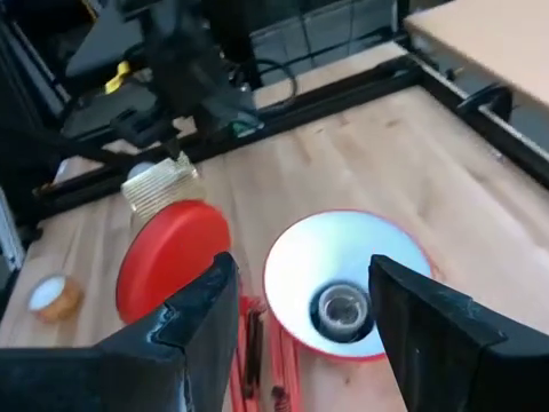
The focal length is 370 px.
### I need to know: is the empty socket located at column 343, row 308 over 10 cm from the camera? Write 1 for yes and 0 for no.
1

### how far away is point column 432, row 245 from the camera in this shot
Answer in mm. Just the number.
419

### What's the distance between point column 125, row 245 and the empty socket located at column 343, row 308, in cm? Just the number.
37.3

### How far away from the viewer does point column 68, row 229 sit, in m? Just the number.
0.622

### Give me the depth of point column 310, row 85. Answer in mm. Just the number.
752

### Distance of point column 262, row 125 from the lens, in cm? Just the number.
66.4

